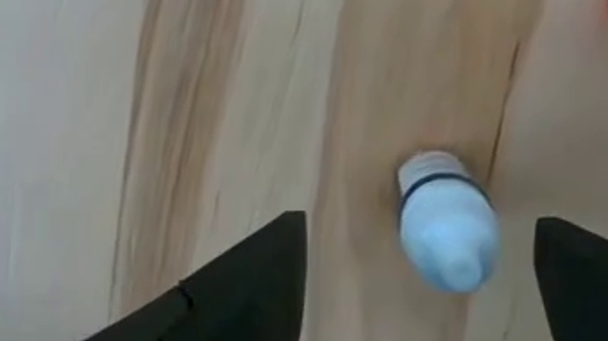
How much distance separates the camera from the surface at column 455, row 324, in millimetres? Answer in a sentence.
The z-distance from the camera to the surface at column 455, row 324 is 140 mm.
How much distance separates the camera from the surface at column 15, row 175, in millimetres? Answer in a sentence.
The z-distance from the camera to the surface at column 15, row 175 is 145 mm.
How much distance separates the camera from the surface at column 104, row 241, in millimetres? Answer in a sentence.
The z-distance from the camera to the surface at column 104, row 241 is 146 mm.
